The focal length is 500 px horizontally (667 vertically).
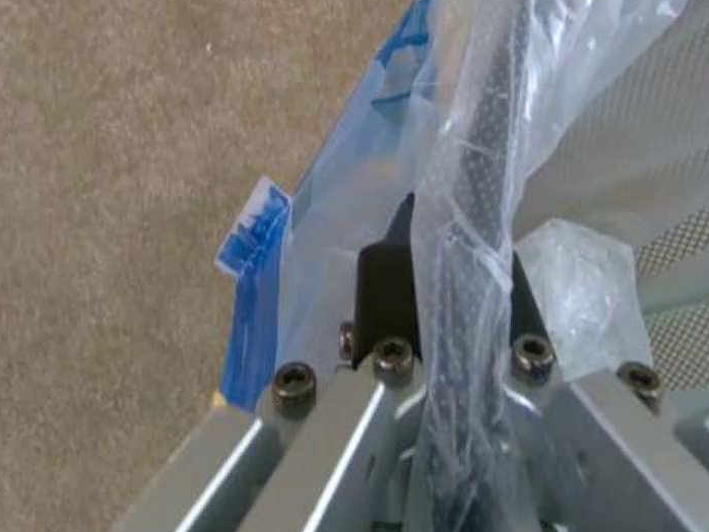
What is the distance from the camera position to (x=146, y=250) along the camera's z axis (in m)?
0.466

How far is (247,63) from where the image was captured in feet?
1.669

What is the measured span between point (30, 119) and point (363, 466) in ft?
1.591

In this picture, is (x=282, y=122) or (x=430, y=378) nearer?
(x=430, y=378)

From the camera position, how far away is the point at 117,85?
47.6 centimetres

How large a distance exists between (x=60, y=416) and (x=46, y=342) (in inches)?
1.88

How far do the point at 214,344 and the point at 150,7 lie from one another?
25.5 cm

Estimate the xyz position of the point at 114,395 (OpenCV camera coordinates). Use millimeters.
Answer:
(-205, 83, 438)

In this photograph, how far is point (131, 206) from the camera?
1.529ft

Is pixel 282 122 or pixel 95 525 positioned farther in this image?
pixel 282 122

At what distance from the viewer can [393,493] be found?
0.096 metres

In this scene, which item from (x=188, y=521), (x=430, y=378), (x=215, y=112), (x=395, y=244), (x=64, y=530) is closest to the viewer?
(x=188, y=521)

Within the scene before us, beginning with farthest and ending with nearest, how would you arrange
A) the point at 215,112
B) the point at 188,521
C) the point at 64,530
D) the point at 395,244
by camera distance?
1. the point at 215,112
2. the point at 64,530
3. the point at 395,244
4. the point at 188,521

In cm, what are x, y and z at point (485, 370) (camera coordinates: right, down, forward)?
(2.6, 1.5, 9.8)

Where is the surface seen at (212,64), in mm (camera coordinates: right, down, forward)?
(-142, -152, 500)

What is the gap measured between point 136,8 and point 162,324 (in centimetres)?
23.2

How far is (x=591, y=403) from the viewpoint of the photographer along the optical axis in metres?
0.081

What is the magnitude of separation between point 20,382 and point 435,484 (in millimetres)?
429

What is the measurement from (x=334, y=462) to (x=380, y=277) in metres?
0.043

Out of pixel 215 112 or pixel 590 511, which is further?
pixel 215 112

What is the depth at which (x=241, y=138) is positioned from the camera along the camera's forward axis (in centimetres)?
49.9

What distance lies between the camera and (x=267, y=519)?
0.070m

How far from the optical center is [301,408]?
9.8 centimetres
